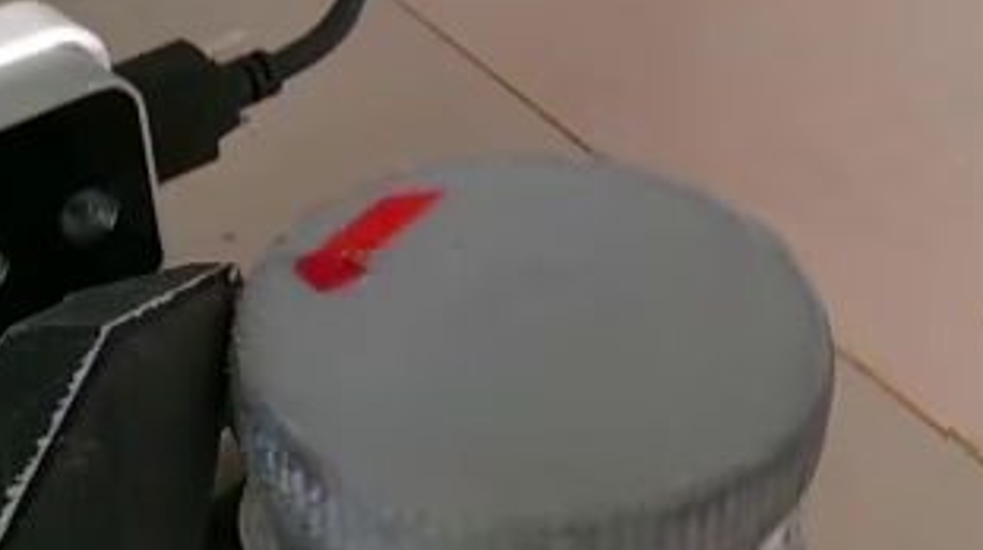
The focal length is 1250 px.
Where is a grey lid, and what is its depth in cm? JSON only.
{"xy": [526, 342], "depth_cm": 9.4}
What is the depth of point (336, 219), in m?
0.112
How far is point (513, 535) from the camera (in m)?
0.080
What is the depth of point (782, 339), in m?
0.095
